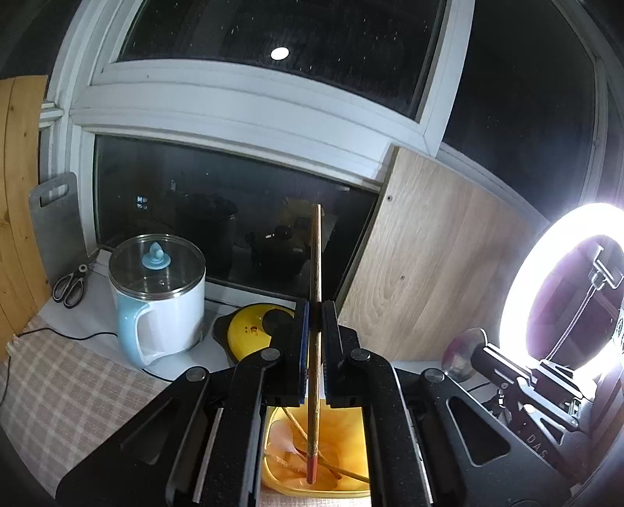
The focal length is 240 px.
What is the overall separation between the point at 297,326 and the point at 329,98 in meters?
0.327

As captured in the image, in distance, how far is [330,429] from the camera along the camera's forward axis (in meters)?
0.240

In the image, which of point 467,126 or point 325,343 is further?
point 467,126

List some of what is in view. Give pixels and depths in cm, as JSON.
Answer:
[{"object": "chopstick", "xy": [316, 273], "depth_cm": 12.8}, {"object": "yellow tub", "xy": [350, 436], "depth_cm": 23.4}]

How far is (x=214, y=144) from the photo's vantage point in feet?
1.094

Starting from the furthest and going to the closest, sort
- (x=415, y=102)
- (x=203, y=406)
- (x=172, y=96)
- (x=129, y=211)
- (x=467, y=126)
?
1. (x=129, y=211)
2. (x=467, y=126)
3. (x=415, y=102)
4. (x=172, y=96)
5. (x=203, y=406)

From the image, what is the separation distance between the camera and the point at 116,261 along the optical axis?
276 mm

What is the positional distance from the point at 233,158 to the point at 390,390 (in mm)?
416

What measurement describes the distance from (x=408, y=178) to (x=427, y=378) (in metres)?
0.332

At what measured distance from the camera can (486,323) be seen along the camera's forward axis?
1.600 feet

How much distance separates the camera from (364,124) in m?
0.325

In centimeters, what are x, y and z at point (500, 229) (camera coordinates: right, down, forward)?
(39.3, -3.7, 39.2)

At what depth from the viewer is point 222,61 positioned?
0.911 ft

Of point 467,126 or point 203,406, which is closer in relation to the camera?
point 203,406

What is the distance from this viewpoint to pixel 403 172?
1.106 feet

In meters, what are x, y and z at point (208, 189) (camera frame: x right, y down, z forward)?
(-0.196, -0.107, 0.411)

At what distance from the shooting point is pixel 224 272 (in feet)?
1.637

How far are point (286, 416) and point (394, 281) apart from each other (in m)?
0.286
